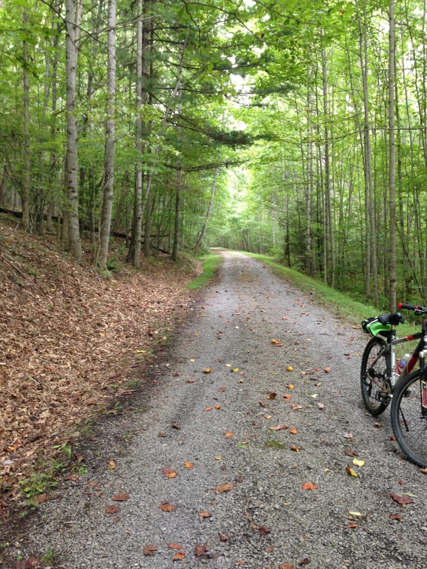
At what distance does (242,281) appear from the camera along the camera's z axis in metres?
15.2

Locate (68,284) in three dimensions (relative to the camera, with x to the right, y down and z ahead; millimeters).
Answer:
(-3480, 0, 8234)

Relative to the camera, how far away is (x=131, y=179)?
15859mm

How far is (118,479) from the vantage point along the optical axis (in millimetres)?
2980

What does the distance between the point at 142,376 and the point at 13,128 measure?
8311mm

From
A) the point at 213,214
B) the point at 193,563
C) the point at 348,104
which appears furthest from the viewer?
the point at 213,214

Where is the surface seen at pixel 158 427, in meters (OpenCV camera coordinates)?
(-0.61, 1.58, 3.80)

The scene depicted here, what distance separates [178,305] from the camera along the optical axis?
34.2 feet

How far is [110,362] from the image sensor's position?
596 cm

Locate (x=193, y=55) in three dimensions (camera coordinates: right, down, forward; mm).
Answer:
(-530, -5950, 8930)

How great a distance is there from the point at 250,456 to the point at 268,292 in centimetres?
933

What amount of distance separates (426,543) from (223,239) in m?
67.3

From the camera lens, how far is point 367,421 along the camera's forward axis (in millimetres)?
3781

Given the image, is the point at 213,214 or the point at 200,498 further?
the point at 213,214

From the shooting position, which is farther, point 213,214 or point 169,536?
point 213,214

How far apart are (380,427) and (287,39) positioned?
23.8ft

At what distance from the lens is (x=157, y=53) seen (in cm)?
1316

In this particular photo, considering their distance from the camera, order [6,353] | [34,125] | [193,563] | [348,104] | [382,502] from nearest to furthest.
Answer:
[193,563] → [382,502] → [6,353] → [34,125] → [348,104]

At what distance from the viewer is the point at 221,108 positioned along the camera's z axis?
17891 mm

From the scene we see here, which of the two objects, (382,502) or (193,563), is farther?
(382,502)

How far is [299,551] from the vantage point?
2.21 meters

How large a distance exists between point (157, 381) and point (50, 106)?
14.6 metres

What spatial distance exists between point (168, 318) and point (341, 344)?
4.34 metres
